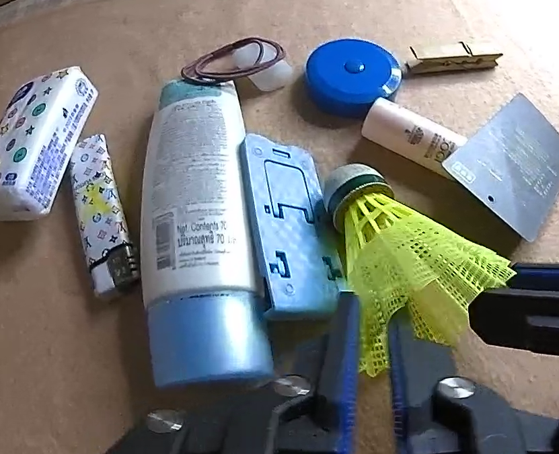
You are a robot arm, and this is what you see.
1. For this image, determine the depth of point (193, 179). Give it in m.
0.159 m.
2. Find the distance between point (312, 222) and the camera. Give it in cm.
16.4 cm.
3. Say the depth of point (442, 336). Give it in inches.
4.8 in.
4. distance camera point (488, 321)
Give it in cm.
11.3 cm.
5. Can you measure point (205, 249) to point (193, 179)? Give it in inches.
1.2 in.
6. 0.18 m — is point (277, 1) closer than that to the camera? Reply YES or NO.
NO.
